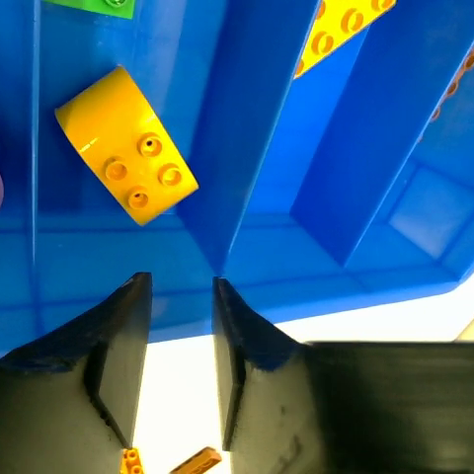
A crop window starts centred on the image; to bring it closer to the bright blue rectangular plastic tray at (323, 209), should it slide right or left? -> Right
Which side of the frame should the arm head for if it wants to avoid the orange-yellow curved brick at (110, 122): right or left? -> Right
